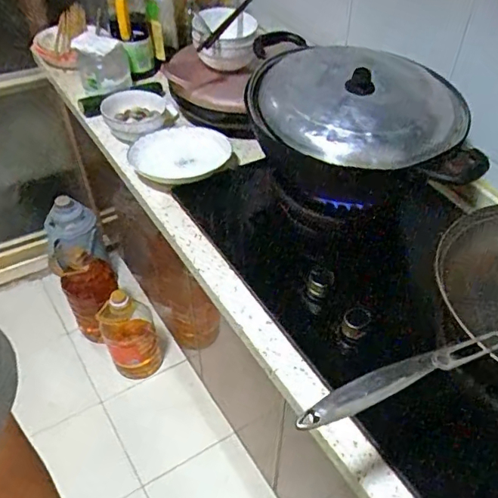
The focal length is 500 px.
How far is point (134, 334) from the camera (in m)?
1.40
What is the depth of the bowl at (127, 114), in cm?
102.4
